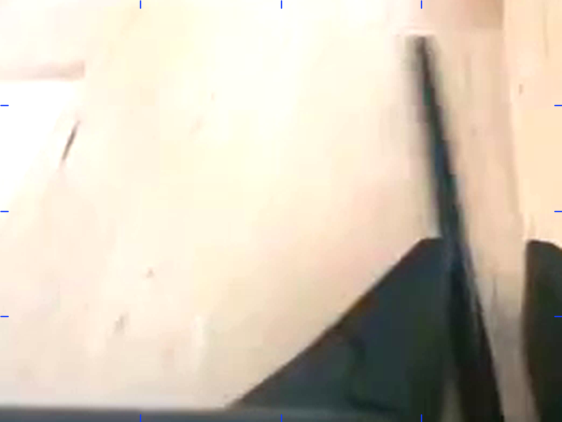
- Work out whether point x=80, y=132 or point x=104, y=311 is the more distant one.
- I think point x=80, y=132.
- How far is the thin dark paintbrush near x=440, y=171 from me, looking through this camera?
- It's 11.9 centimeters away.
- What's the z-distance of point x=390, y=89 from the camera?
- Estimated at 13.5 centimeters.
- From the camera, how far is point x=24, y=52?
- Around 15.6 centimeters.
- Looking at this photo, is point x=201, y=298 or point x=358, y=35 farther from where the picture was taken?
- Point x=358, y=35 is the farther one.
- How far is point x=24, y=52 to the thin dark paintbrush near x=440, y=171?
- Best guess: 9.1 centimeters.
